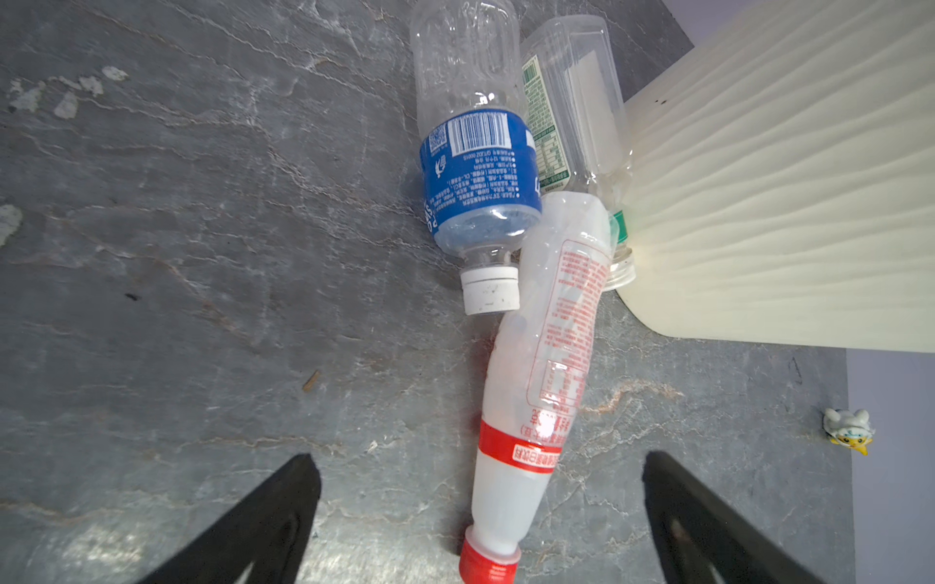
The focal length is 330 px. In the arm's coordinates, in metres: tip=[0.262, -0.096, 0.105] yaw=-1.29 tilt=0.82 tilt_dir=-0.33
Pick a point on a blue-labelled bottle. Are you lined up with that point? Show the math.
Blue-labelled bottle: at (478, 147)
Where the gripper would land if lowered straight down: (376, 419)
Error right in the image ~ 0.025 m
Error up in the image ~ 0.121 m
Image right, in the arm's axes = (cos(yaw), sin(yaw)) = (cos(-1.29), sin(-1.29)) = (0.277, -0.961)
Image up, in the arm's axes = (-sin(yaw), cos(yaw)) = (0.961, 0.277)
Move = error right * image right + error up * image up = 0.025 * (0.277, -0.961) + 0.121 * (0.961, 0.277) = (0.123, 0.009) m
Goal = tip + move = (0.262, -0.096) + (0.123, 0.009) = (0.385, -0.087) m
Distance to move = sqrt(0.123**2 + 0.009**2) = 0.123 m
Lined up (within 0.02 m)? 0.123 >= 0.02, so no
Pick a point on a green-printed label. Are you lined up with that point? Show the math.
Green-printed label: at (550, 151)
Where the gripper would land if lowered straight down: (376, 419)
Error right in the image ~ 0.095 m
Error up in the image ~ 0.152 m
Image right, in the arm's axes = (cos(yaw), sin(yaw)) = (cos(-1.29), sin(-1.29)) = (0.277, -0.961)
Image up, in the arm's axes = (-sin(yaw), cos(yaw)) = (0.961, 0.277)
Move = error right * image right + error up * image up = 0.095 * (0.277, -0.961) + 0.152 * (0.961, 0.277) = (0.172, -0.049) m
Goal = tip + move = (0.262, -0.096) + (0.172, -0.049) = (0.434, -0.145) m
Distance to move = sqrt(0.172**2 + (-0.049)**2) = 0.179 m
Lined up (within 0.02 m)? 0.179 >= 0.02, so no
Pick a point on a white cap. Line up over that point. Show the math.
White cap: at (488, 284)
Where the gripper would land if lowered straight down: (376, 419)
Error right in the image ~ 0.041 m
Error up in the image ~ 0.063 m
Image right, in the arm's axes = (cos(yaw), sin(yaw)) = (cos(-1.29), sin(-1.29)) = (0.277, -0.961)
Image up, in the arm's axes = (-sin(yaw), cos(yaw)) = (0.961, 0.277)
Move = error right * image right + error up * image up = 0.041 * (0.277, -0.961) + 0.063 * (0.961, 0.277) = (0.072, -0.022) m
Goal = tip + move = (0.262, -0.096) + (0.072, -0.022) = (0.334, -0.118) m
Distance to move = sqrt(0.072**2 + (-0.022)**2) = 0.075 m
Lined up to begin with (within 0.02 m)? 0.075 >= 0.02, so no
